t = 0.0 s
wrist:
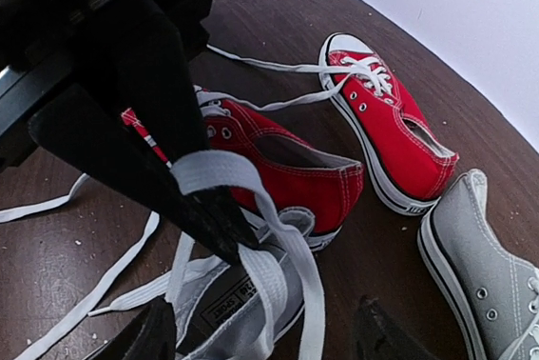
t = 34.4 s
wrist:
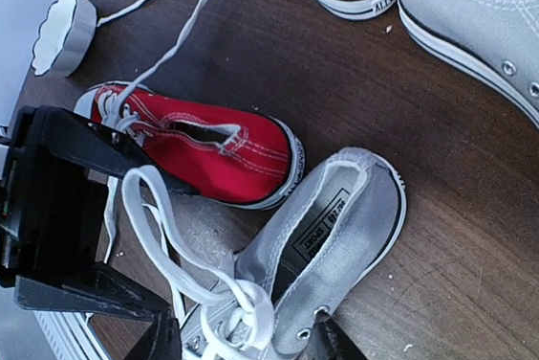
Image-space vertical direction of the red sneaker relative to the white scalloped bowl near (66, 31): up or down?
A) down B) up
A)

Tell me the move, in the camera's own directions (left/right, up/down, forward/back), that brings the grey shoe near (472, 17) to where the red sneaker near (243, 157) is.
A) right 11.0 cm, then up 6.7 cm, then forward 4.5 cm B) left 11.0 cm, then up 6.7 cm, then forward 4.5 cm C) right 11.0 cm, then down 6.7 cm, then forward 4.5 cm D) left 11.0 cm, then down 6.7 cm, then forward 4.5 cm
D)

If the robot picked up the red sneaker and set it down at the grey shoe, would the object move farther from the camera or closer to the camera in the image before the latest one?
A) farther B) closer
B)

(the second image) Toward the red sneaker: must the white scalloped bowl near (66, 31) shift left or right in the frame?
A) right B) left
A)

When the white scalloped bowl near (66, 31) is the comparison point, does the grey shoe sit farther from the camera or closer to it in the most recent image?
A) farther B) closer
B)

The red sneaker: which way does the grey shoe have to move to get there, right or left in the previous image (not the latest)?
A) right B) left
B)

